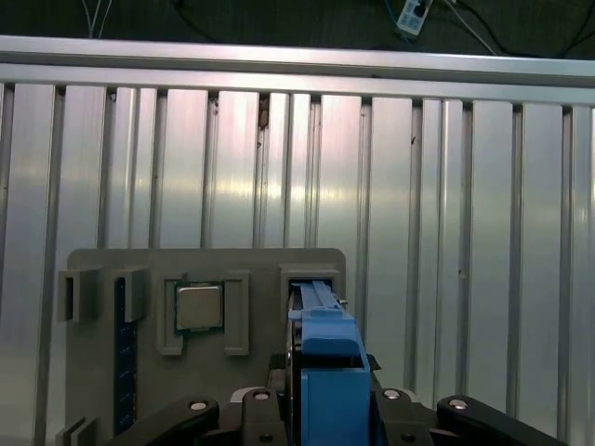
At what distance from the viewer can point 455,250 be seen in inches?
11.23

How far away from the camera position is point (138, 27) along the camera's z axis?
3.781ft

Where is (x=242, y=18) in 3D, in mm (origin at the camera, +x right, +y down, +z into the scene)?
(-169, -664, 1153)

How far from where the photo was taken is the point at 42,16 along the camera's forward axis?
1158mm

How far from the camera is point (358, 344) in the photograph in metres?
0.12

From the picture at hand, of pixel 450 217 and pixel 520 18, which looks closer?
pixel 450 217

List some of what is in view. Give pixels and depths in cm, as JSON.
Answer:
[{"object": "blue carrier", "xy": [326, 373], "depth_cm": 11.9}]

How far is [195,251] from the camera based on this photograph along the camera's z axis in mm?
273

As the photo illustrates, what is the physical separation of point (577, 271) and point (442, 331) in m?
0.12

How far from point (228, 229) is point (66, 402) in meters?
0.17

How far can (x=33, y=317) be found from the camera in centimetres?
27.8

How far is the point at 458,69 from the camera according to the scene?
0.29 meters

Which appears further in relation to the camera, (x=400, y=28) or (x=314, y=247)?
(x=400, y=28)

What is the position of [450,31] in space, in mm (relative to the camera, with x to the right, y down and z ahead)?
(493, -629, 1162)

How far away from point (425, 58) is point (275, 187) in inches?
6.16

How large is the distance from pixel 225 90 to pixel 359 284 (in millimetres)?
184

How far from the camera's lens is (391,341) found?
0.28 m
